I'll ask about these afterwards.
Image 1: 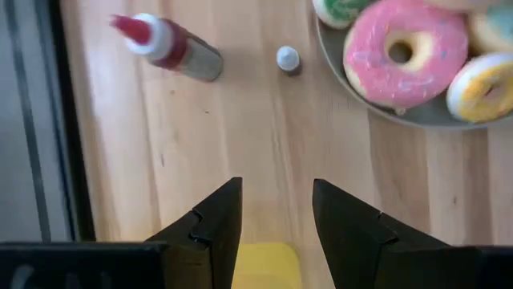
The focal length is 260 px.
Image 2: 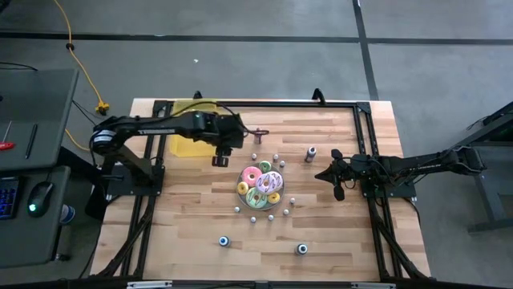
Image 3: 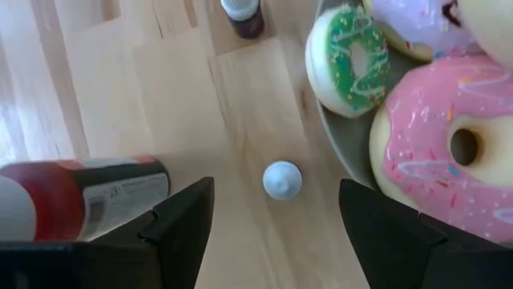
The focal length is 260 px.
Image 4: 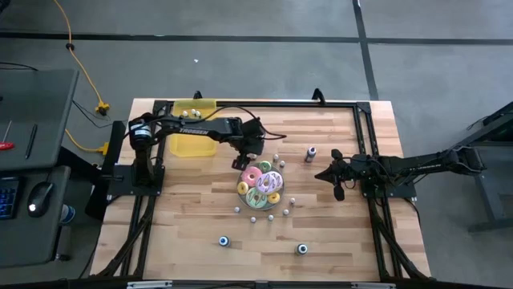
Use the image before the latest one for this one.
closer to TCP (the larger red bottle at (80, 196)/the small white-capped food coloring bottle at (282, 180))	the small white-capped food coloring bottle
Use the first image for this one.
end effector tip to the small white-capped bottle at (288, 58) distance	126 millimeters
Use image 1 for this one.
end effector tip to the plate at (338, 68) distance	136 millimeters
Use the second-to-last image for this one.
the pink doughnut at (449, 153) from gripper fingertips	71 millimeters
